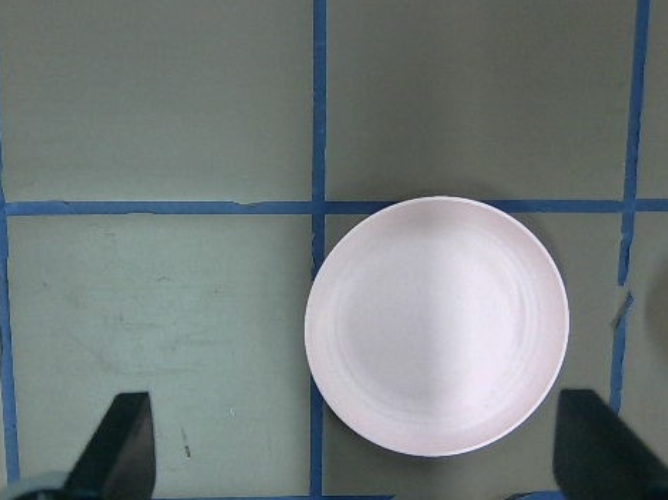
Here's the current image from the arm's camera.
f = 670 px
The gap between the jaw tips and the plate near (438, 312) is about 372 millimeters.
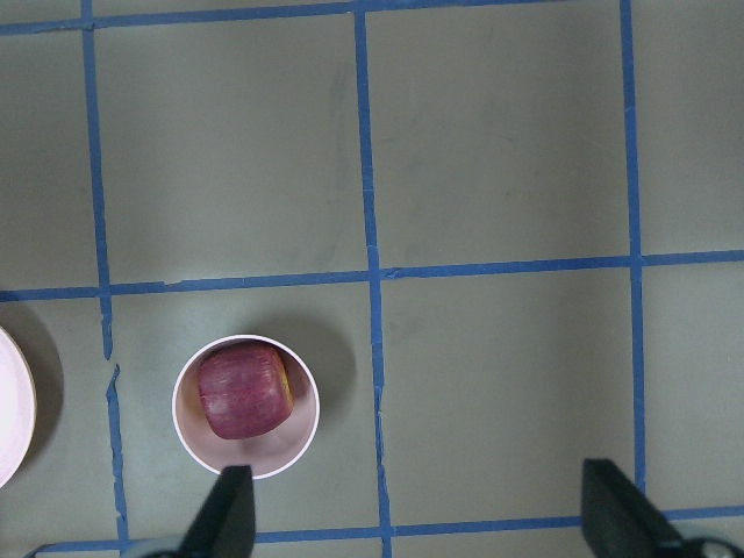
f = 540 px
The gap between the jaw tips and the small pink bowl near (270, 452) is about 337 millimeters.
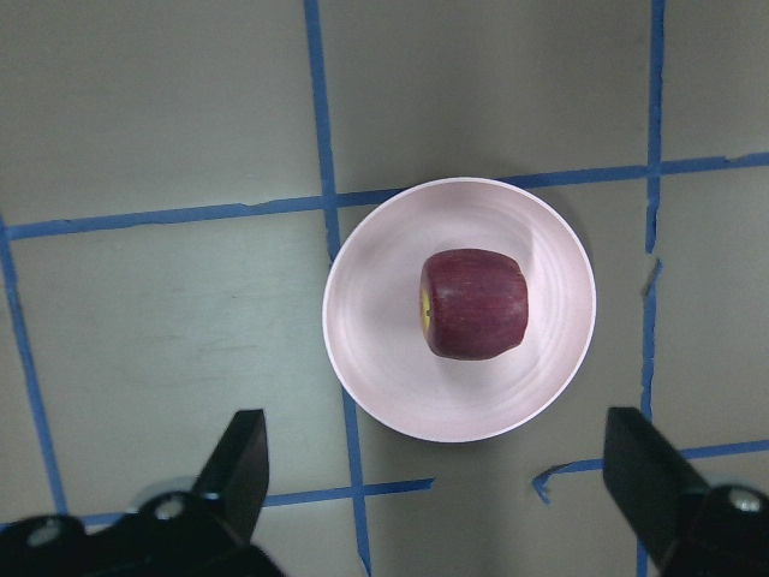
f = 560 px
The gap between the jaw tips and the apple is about 197 millimeters.
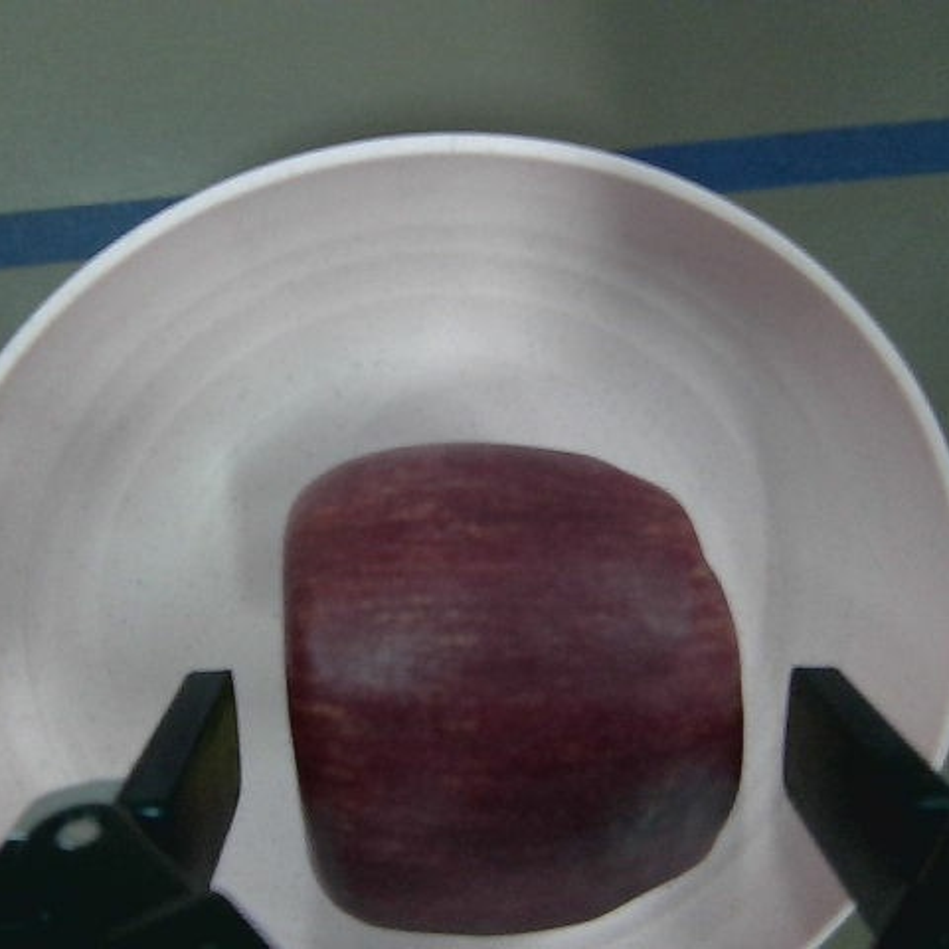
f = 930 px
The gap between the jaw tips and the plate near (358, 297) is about 76 millimeters.
